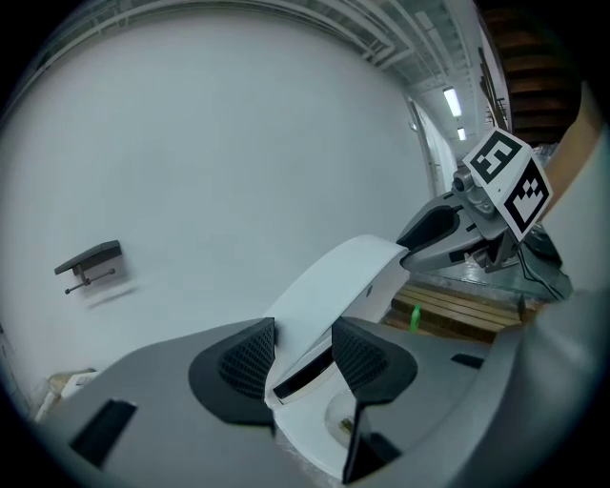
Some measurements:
Operator: With pixel column 186, row 239 as zero, what's the depth of pixel column 237, row 306? Use a full sentence.
Robot: Pixel column 237, row 306 is farther from the camera than pixel column 186, row 239 by 93 mm.
Operator: Check the photo: how much farther is pixel column 249, row 313 than pixel column 198, row 268? Use a full sentence.
Robot: Pixel column 249, row 313 is more remote from the camera than pixel column 198, row 268 by 91 mm.
Operator: So how far away from us is pixel column 276, row 209 in this picture? Use a full sentence.
Robot: In camera coordinates, pixel column 276, row 209 has a depth of 531 mm.
Operator: distance camera pixel column 249, row 156
Use a full sentence.
Robot: Along the camera's viewing axis, pixel column 249, row 156 is 461 mm out.
Operator: Could you estimate how far pixel column 213, row 321 is from the camera? Use a full sentence.
Robot: The depth of pixel column 213, row 321 is 438 mm.
Operator: From pixel column 276, row 209, how far is pixel column 186, row 239? Use a full sentence.
Robot: Measured in 3D, the distance from pixel column 276, row 209 to pixel column 186, row 239 is 332 mm.
Operator: How much is the distance from pixel column 249, row 156 to pixel column 213, row 321? Use a full sentence.
Robot: Going straight from pixel column 249, row 156 to pixel column 213, row 321 covers 617 mm.
